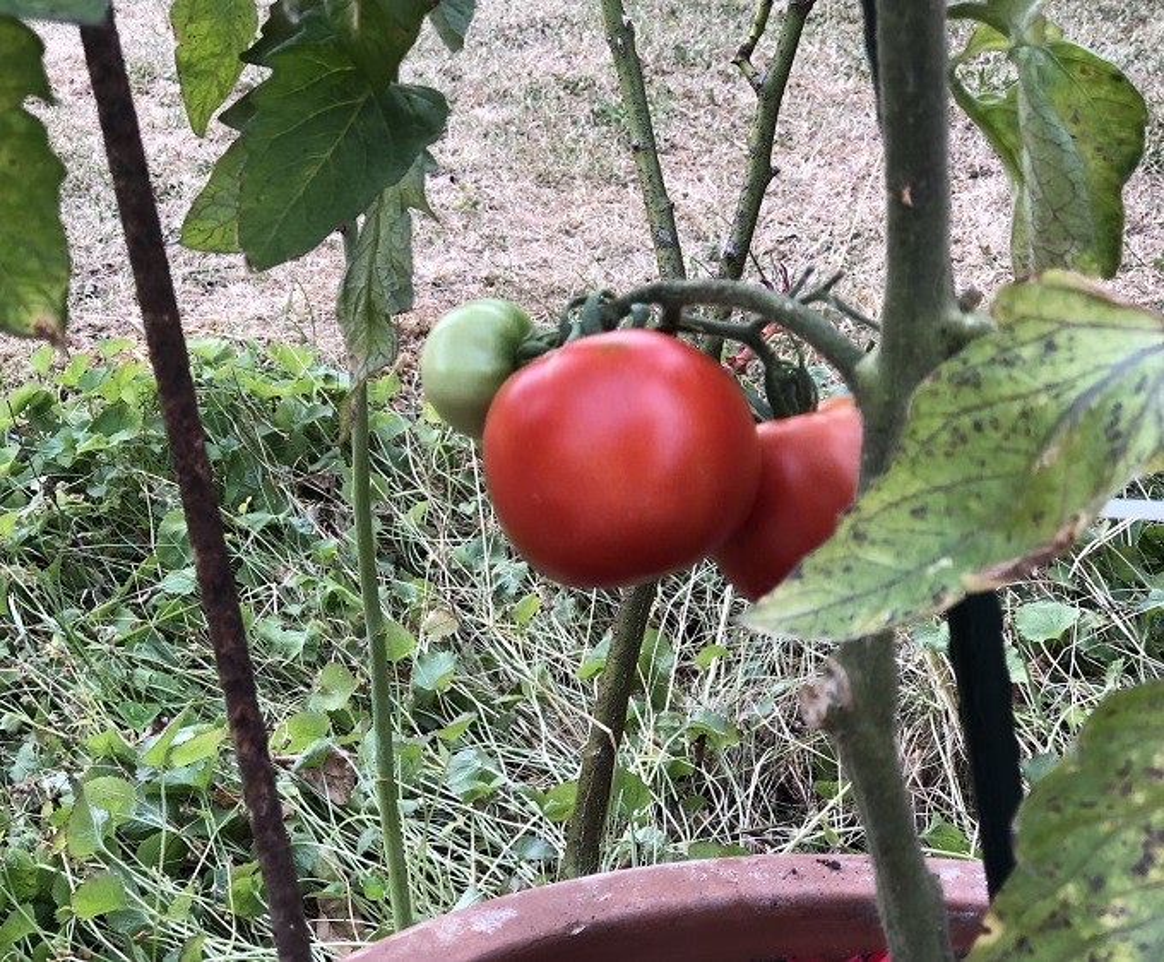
the tomato stem at pixel (762, 310) distance from lens: 0.483 m
the unripe green tomato at pixel (471, 360) camera range: 0.569 m
the terracotta pot compared to the surface at (509, 466), nearer: the surface at (509, 466)
estimated depth of the tomato leaf at pixel (1057, 137): 0.515 m
camera range to the green stem at pixel (379, 656): 0.749 m
